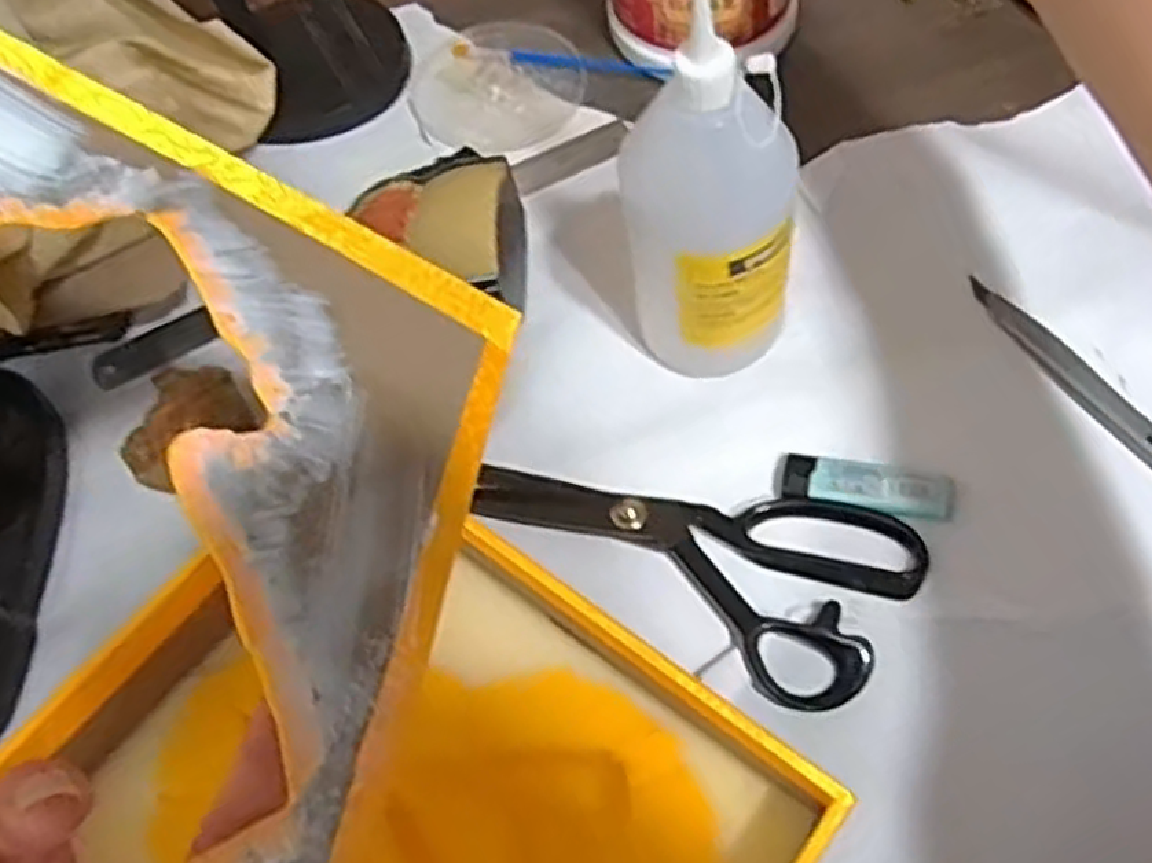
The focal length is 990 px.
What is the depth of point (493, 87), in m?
0.60
